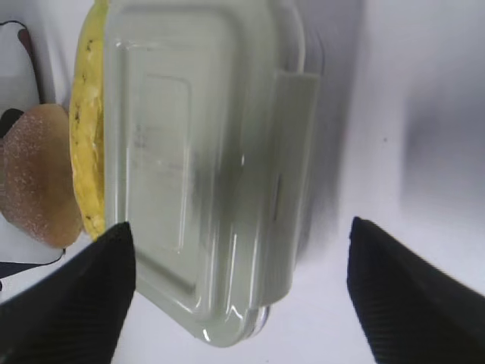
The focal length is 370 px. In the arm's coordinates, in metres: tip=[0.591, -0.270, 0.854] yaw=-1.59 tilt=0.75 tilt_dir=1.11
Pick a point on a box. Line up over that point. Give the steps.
Box: at (197, 152)
Spot straight below the gripper: (266, 235)
Gap right in the picture ≈ -0.027 m
Gap up in the picture ≈ 0.028 m
Picture right, in the arm's axes = (cos(yaw), sin(yaw)) = (cos(-1.59), sin(-1.59)) = (-0.019, -1.000)
Picture up, in the arm's axes = (-sin(yaw), cos(yaw)) = (1.000, -0.019)
Move = gap right × picture right + gap up × picture up = -0.027 × (-0.019, -1.000) + 0.028 × (1.000, -0.019) = (0.029, 0.026) m
New position = tip + move = (0.591, -0.270) + (0.029, 0.026) = (0.620, -0.244) m
Distance to move = √(0.029² + 0.026²) = 0.039 m
Lined up to begin with (within 0.02 m)? 0.039 ≥ 0.02, so no
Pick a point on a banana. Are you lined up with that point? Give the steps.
Banana: at (87, 136)
Spot straight below the gripper: (266, 235)
Gap right in the picture ≈ -0.155 m
Gap up in the picture ≈ 0.030 m
Picture right, in the arm's axes = (cos(yaw), sin(yaw)) = (cos(-1.59), sin(-1.59)) = (-0.019, -1.000)
Picture up, in the arm's axes = (-sin(yaw), cos(yaw)) = (1.000, -0.019)
Move = gap right × picture right + gap up × picture up = -0.155 × (-0.019, -1.000) + 0.030 × (1.000, -0.019) = (0.033, 0.154) m
New position = tip + move = (0.591, -0.270) + (0.033, 0.154) = (0.624, -0.116) m
Distance to move = √(0.033² + 0.154²) = 0.157 m
Lined up (within 0.02 m)? 0.157 ≥ 0.02, so no
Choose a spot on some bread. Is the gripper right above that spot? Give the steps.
Bread: at (34, 183)
Spot straight below the gripper: (266, 235)
Gap right in the picture ≈ -0.217 m
Gap up in the picture ≈ -0.005 m, after correcting for the viewing angle (in raw pixels, the point is above the landing spot)
Picture right, in the arm's axes = (cos(yaw), sin(yaw)) = (cos(-1.59), sin(-1.59)) = (-0.019, -1.000)
Picture up, in the arm's axes = (-sin(yaw), cos(yaw)) = (1.000, -0.019)
Move = gap right × picture right + gap up × picture up = -0.217 × (-0.019, -1.000) + (-0.005) × (1.000, -0.019) = (-0.001, 0.217) m
New position = tip + move = (0.591, -0.270) + (-0.001, 0.217) = (0.590, -0.053) m
Distance to move = √((-0.001)² + 0.217²) = 0.217 m
Lined up (within 0.02 m)? 0.217 ≥ 0.02, so no
